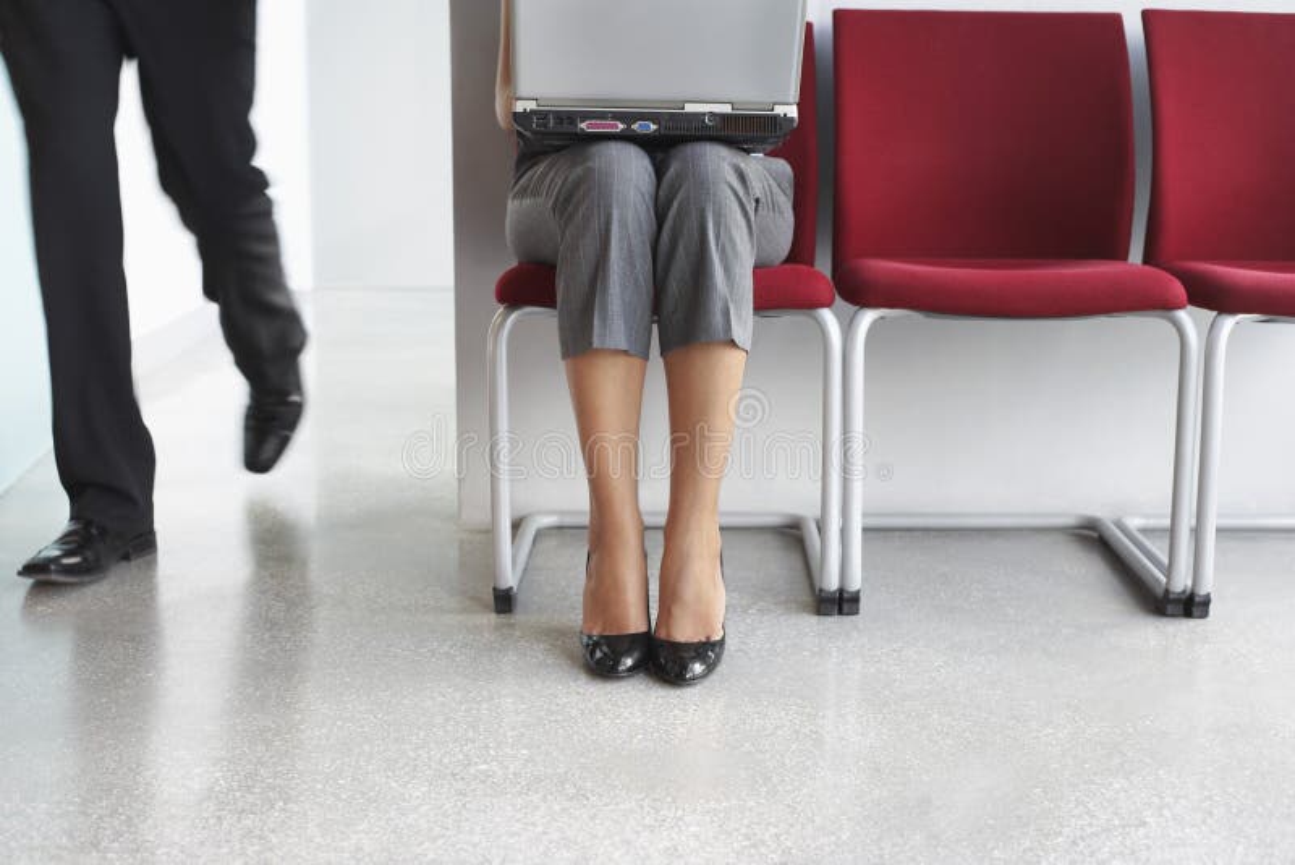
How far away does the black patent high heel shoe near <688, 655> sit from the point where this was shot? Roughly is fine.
The black patent high heel shoe near <688, 655> lies at roughly 270 centimeters from the camera.

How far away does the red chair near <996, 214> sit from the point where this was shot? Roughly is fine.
The red chair near <996, 214> lies at roughly 333 centimeters from the camera.

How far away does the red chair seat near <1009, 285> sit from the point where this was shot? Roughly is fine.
The red chair seat near <1009, 285> lies at roughly 289 centimeters from the camera.

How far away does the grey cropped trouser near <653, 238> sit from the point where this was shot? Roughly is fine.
The grey cropped trouser near <653, 238> lies at roughly 272 centimeters from the camera.

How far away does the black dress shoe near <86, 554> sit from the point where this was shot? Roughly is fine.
The black dress shoe near <86, 554> lies at roughly 306 centimeters from the camera.

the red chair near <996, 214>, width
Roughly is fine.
The span of the red chair near <996, 214> from edge to edge is 49 centimeters.

